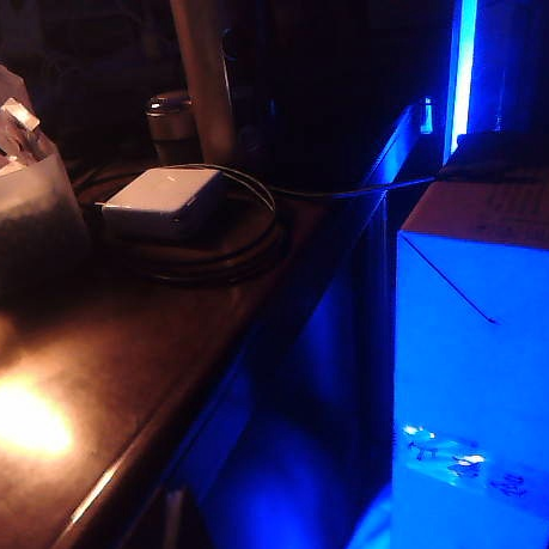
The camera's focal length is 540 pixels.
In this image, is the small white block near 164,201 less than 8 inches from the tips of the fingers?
No.
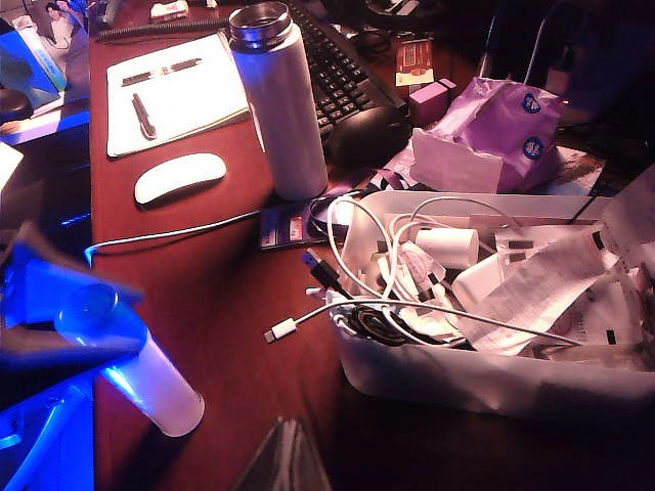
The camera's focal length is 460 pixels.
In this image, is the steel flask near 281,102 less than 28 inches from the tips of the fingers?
Yes.
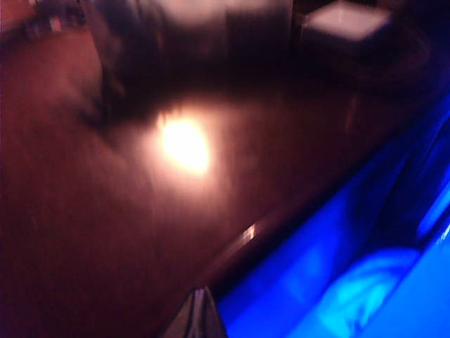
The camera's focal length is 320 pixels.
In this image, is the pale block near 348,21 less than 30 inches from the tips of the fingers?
Yes.
